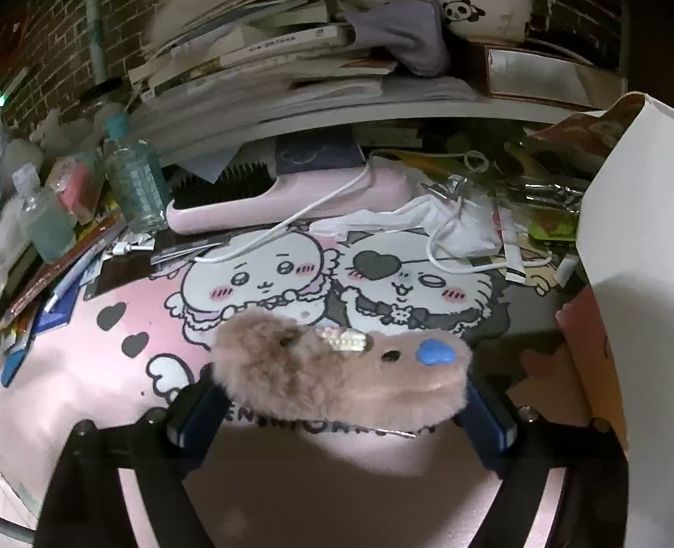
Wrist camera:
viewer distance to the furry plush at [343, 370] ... 9.8cm.
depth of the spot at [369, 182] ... 20.2cm.
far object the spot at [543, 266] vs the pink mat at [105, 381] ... The spot at [543, 266].
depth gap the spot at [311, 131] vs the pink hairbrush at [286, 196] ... 5.9cm.
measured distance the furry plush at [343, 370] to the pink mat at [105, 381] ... 14.9cm.
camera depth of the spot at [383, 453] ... 10.4cm.
